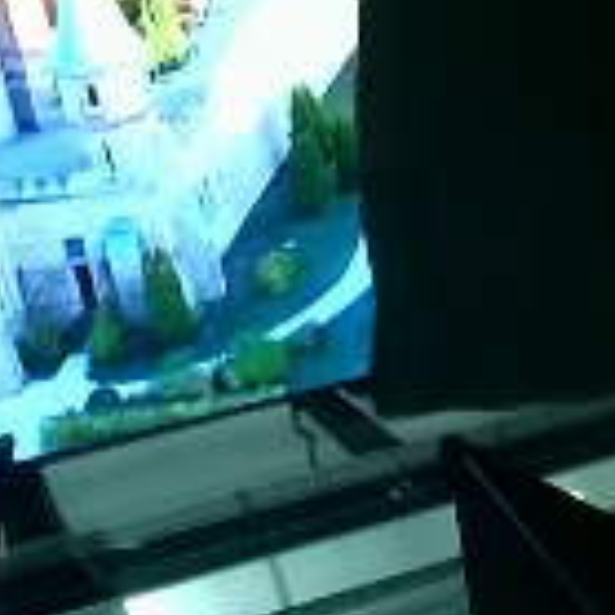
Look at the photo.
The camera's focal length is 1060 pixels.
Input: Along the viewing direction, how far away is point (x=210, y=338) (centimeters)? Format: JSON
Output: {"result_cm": 40.4}
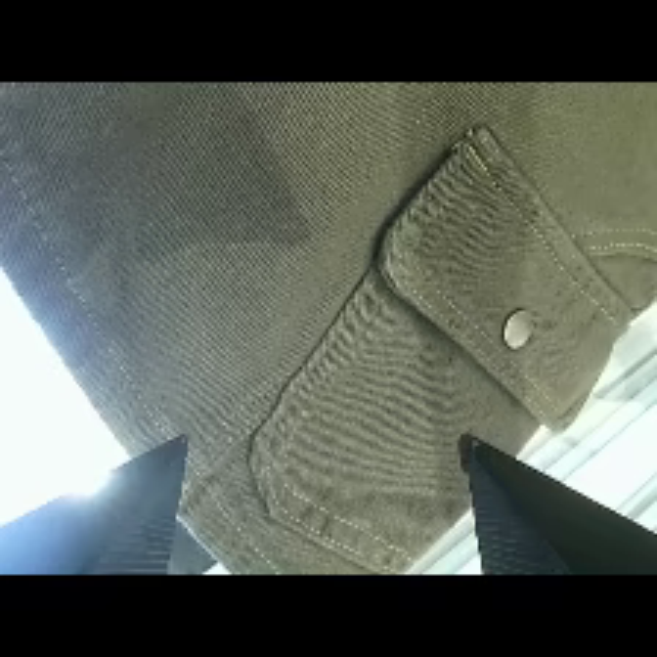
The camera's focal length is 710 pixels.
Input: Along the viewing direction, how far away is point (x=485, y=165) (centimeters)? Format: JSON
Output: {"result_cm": 25.8}
